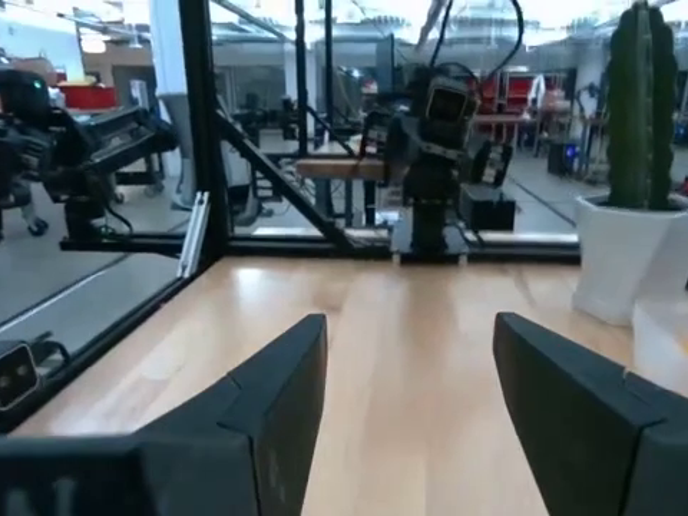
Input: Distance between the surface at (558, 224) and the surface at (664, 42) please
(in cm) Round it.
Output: Approximately 312 cm.
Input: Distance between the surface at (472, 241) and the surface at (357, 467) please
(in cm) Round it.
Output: Approximately 51 cm.
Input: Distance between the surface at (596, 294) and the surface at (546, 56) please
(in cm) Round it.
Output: Approximately 470 cm.
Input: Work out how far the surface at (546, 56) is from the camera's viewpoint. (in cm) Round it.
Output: The surface at (546, 56) sits about 442 cm away.
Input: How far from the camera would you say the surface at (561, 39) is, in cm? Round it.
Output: I'd estimate 426 cm.
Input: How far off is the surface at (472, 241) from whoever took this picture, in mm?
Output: Maybe 770 mm.
